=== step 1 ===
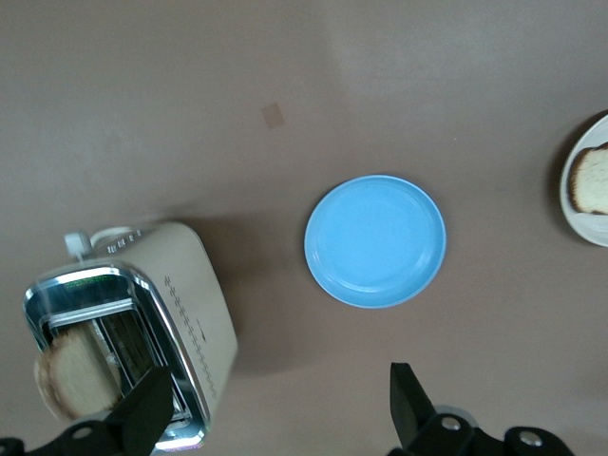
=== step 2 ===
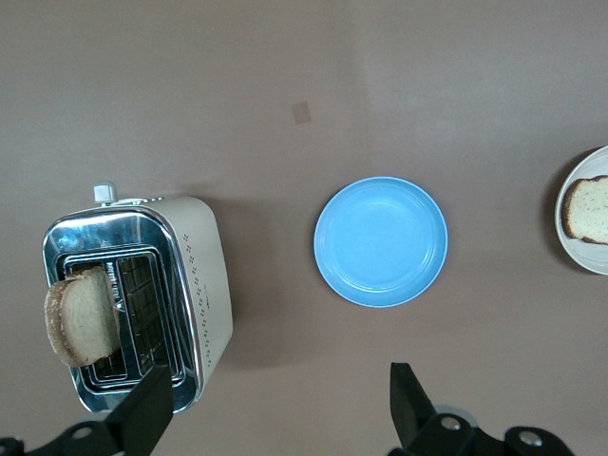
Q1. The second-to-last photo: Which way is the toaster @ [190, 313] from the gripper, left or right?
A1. I'd say left.

